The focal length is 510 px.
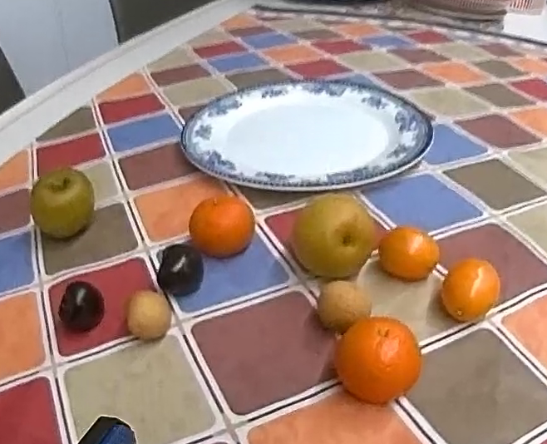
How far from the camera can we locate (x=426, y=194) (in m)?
0.367

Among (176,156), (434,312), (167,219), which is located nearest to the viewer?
(434,312)

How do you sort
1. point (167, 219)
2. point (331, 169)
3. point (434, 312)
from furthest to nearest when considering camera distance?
1. point (331, 169)
2. point (167, 219)
3. point (434, 312)

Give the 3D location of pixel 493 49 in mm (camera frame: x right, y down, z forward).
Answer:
(323, -269, 695)

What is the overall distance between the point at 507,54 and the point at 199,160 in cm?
52.1

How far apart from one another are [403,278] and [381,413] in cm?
9.5

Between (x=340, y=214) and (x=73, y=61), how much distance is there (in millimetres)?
1243

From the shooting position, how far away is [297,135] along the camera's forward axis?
451 millimetres

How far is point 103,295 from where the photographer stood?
30.0cm

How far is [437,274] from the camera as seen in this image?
296 millimetres

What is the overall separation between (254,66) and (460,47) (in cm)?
30.6

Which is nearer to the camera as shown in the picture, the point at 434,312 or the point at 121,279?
the point at 434,312

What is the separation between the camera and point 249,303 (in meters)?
0.287

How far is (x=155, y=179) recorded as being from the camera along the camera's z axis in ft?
1.332

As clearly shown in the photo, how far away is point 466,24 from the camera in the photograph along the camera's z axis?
81.6 cm

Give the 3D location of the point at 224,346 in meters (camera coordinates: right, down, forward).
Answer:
(-0.026, 0.064, 0.261)

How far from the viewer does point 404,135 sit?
0.426m

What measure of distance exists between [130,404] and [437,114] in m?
0.398

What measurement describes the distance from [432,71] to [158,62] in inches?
14.10

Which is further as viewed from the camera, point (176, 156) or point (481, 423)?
point (176, 156)

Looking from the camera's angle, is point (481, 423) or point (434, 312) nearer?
point (481, 423)

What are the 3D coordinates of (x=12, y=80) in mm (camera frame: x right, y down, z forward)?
(-531, -291, 914)

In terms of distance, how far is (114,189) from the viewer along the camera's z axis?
0.398 m
